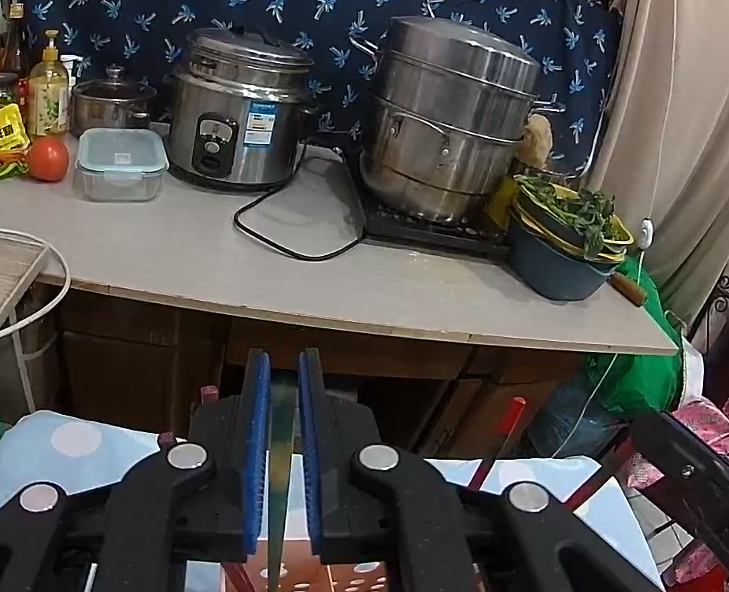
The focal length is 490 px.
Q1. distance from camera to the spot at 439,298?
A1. approximately 71.4 cm

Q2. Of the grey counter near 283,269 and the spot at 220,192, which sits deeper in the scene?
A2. the spot at 220,192

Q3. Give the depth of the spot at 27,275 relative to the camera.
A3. approximately 44.6 cm

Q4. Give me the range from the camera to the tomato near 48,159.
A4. approximately 64.2 cm

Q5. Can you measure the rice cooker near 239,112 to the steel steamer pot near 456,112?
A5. approximately 34.5 cm

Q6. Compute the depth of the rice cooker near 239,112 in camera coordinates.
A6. approximately 71.7 cm

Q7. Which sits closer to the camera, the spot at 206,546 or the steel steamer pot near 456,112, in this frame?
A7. the spot at 206,546

